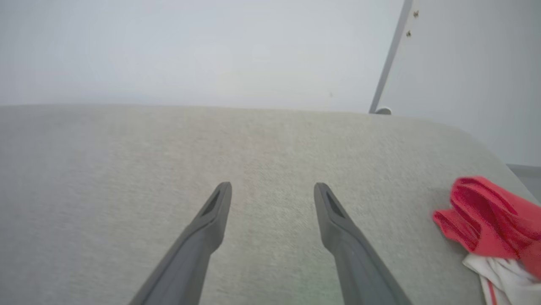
Input: Tell me the distance from the viewpoint to the point at (274, 286). Give it in centimeters. Leave out the unit.
Output: 15
Input: Which is farther out, the garment located at (492, 225) or the thin grey bar located at (391, 55)?
Output: thin grey bar
Input: Estimate how far the point at (405, 263) lies from the point at (184, 204) in the physical scene. Give it in centimeters. Leave out the unit.
Output: 20
Input: depth of the point at (195, 257)
Give it in centimeters. Leave out the unit.
Output: 7
